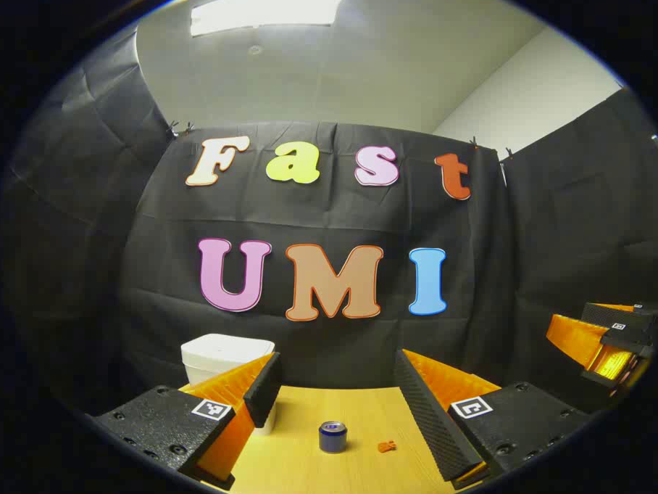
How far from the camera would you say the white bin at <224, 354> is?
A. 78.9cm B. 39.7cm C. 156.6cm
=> B
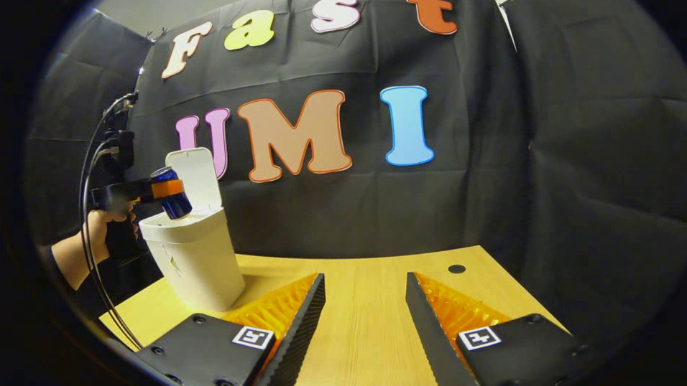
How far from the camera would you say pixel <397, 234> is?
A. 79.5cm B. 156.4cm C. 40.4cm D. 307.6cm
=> A
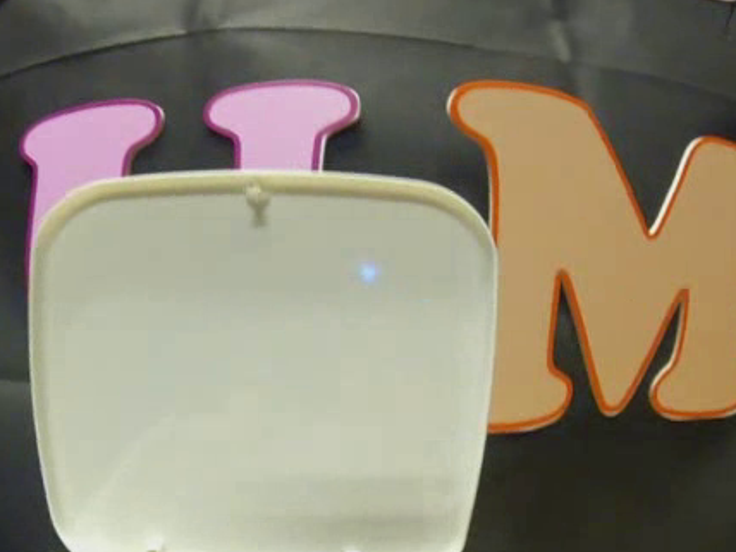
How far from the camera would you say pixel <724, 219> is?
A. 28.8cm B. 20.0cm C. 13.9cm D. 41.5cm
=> D
